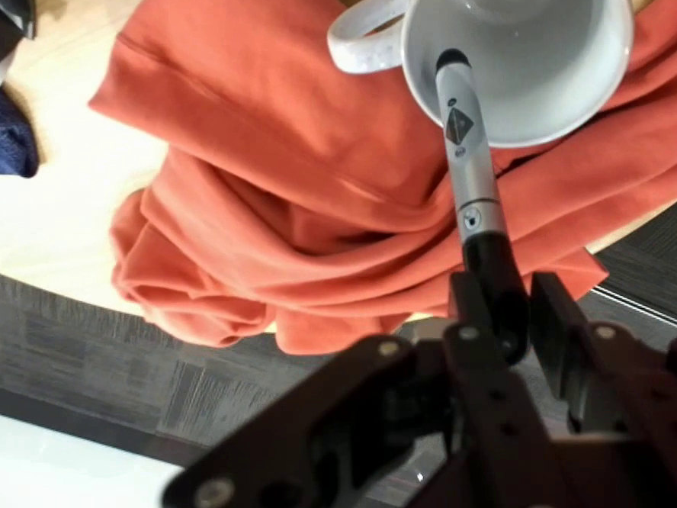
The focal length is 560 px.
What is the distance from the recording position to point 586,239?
342 millimetres

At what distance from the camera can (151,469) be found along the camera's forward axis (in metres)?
2.43

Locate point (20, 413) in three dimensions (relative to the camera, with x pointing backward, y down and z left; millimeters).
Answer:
(-2440, 645, 1279)

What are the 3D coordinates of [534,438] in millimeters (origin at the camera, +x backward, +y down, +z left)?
(-84, 29, -30)

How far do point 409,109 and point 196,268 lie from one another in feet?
0.63

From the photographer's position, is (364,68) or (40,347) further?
(40,347)

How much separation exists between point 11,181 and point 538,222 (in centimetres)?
43.3

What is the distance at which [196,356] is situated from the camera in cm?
201.5

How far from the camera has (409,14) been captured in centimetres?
20.9

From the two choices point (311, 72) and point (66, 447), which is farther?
point (66, 447)

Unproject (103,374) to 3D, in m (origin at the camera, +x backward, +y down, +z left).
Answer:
(-2.215, 0.452, 0.871)

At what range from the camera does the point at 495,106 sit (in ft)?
0.83

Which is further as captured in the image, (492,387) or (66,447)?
(66,447)

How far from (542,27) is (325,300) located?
0.21 m

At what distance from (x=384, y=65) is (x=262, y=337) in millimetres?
1678

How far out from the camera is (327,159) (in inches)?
13.33

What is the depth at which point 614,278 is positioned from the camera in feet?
4.68

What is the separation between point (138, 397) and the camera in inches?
90.32

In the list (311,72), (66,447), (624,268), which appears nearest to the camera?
(311,72)

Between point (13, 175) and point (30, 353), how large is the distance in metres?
1.97

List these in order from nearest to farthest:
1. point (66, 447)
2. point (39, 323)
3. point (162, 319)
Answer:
point (162, 319) → point (39, 323) → point (66, 447)

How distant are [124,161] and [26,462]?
2.35 meters

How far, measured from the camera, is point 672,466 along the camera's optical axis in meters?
0.07
